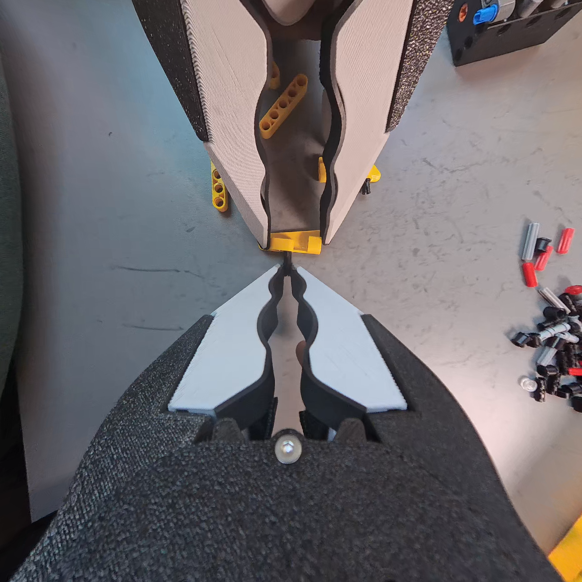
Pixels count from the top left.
<question>In the actual world, pixel [186, 307] is how far from pixel [287, 328], in m?</question>
<answer>0.066 meters</answer>
<question>the depth at pixel [17, 14], in m?</question>
<answer>0.140 meters</answer>
<question>What's the range from the camera to pixel [389, 408], in m?</question>
<answer>0.064 meters</answer>
<question>Which of pixel [250, 153] or pixel [71, 385] is the shorter distance from the camera?</question>
<answer>pixel [250, 153]</answer>
<question>distance from camera to pixel [186, 307], in m?</question>
<answer>0.156 meters</answer>
<question>I want to know how far pixel [287, 328] is from the camera. Answer in m.</question>
<answer>0.159 meters</answer>
<question>Estimate the distance from the camera to pixel [127, 28]. Answer in m.</question>
<answer>0.143 meters</answer>
